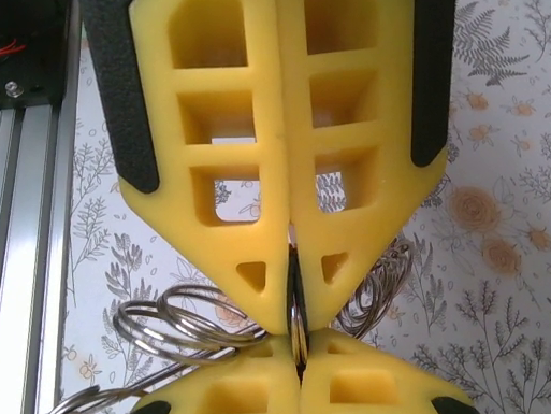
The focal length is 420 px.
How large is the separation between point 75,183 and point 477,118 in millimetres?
348

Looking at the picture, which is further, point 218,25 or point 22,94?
point 22,94

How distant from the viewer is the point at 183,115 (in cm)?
6.2

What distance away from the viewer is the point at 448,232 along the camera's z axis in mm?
318

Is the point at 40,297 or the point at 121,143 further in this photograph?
the point at 40,297

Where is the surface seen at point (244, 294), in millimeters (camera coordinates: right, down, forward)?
(-5, 14, 71)

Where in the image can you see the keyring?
(168,323)

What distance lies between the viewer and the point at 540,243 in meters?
0.315

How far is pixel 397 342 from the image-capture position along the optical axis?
0.921 ft

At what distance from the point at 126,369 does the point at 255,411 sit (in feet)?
0.747

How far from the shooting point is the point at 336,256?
0.238 feet

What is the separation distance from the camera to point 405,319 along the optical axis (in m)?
0.287

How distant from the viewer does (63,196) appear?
0.329m

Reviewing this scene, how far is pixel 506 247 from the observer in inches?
12.33

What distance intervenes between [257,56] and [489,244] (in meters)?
0.310

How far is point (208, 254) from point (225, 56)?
34 mm

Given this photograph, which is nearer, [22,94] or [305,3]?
[305,3]

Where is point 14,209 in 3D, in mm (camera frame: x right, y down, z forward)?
(-197, 1, 323)
